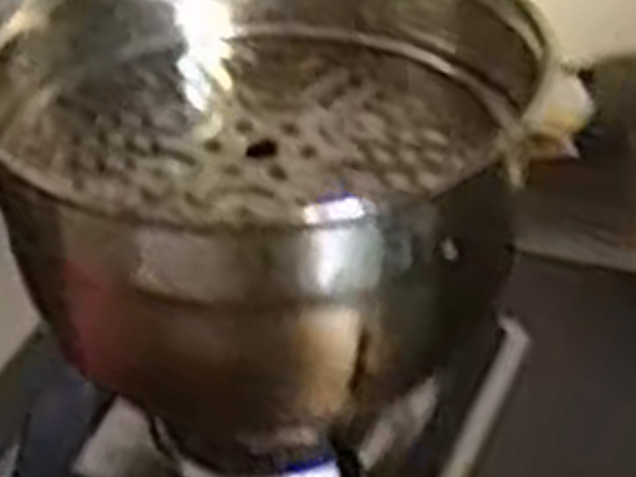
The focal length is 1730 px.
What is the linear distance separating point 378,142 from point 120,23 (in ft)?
0.54

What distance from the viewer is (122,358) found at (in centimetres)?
82.4

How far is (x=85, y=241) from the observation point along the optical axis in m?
0.80

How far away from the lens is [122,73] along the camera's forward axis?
89.3 centimetres

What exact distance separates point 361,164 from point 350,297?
94mm

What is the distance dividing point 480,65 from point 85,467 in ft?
0.96

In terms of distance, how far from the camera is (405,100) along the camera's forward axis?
0.86 metres

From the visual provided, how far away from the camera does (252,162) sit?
826 mm

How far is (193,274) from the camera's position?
722 millimetres

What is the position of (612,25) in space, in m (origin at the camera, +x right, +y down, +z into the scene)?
(0.175, -0.126, 1.033)

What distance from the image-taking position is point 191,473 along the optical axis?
3.033 feet

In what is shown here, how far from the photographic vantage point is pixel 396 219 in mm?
765

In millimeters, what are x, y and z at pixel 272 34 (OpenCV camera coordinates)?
(-23, -104, 893)

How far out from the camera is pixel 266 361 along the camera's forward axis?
2.560ft

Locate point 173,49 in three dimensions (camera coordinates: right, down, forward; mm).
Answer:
(-75, -98, 902)
